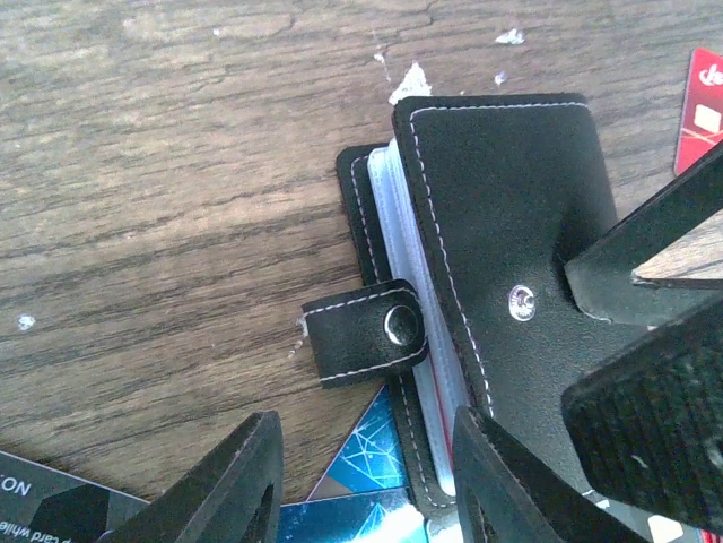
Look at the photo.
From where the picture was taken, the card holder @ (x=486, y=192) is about 107 millimeters away.
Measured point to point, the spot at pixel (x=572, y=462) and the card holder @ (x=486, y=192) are 67 millimeters apart.
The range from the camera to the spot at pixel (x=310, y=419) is 119 millimeters.
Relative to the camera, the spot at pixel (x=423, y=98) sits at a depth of 105 millimeters.
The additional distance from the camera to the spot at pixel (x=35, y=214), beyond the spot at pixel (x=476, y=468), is 30 millimeters.
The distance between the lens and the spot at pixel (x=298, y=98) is 128 millimeters.
